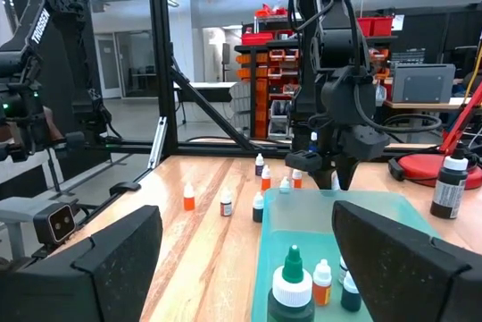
side-to-side offset of the white cap at [256, 200] from fingertips
I need it in m.
0.047 m right, roughly.
From the wrist camera view, how far is the small orange bottle at [188, 189] from the fingertips (m)?
I estimate 0.398 m.
How much approach distance remains between the fingertips and the white cap at [256, 200] (m)?
Looks like 0.310 m.
